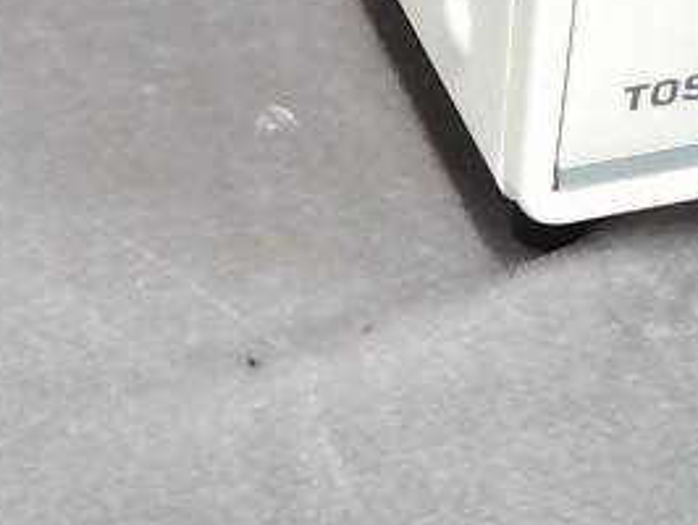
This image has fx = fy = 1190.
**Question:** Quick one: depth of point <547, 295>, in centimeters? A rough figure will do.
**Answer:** Roughly 30 cm.

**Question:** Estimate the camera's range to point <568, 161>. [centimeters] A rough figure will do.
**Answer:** I'd say 28 cm.

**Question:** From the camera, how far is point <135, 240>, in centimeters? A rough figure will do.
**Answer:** I'd estimate 32 cm.

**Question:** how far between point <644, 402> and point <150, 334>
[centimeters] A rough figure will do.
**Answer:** It comes to 12 cm.

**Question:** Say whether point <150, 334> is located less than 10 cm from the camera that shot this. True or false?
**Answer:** false

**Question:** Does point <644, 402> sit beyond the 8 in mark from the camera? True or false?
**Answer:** true

